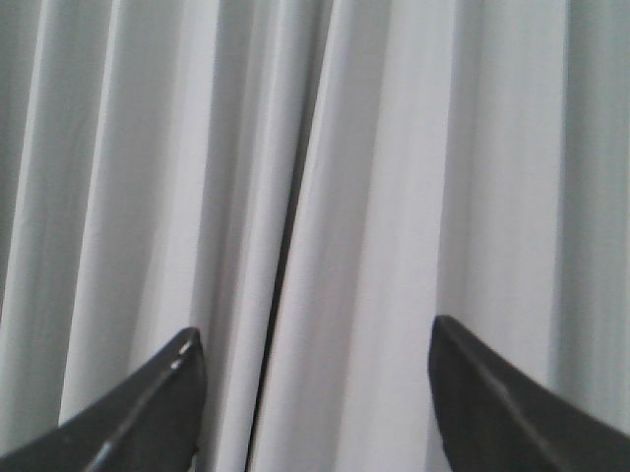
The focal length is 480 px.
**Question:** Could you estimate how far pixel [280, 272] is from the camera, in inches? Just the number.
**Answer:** 26.1

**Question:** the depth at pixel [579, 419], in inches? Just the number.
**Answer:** 2.8

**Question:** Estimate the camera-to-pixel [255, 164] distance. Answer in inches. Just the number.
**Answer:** 26.2

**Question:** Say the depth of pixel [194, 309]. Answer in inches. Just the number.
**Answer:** 24.7

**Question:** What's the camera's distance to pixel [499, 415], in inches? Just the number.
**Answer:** 3.0

